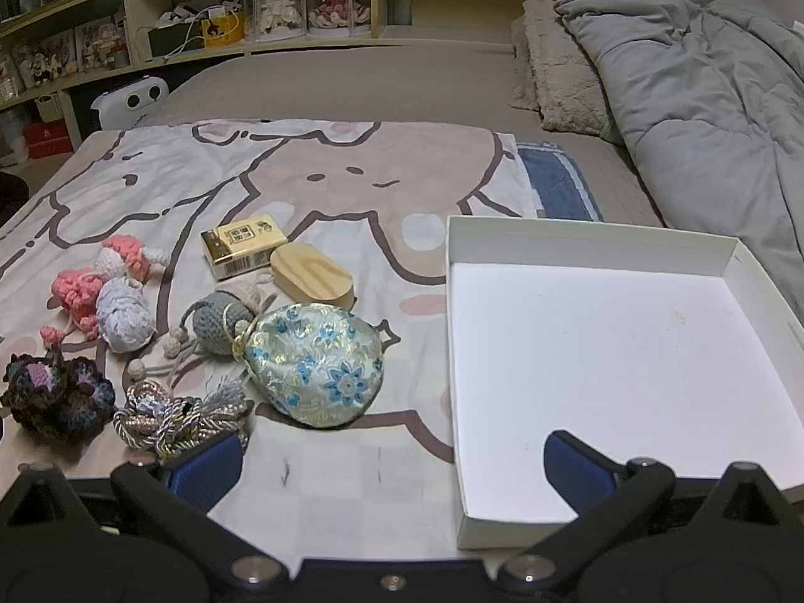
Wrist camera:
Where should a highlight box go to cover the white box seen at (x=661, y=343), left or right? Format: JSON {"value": "right"}
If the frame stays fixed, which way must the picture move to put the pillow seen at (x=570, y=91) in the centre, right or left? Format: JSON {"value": "left"}
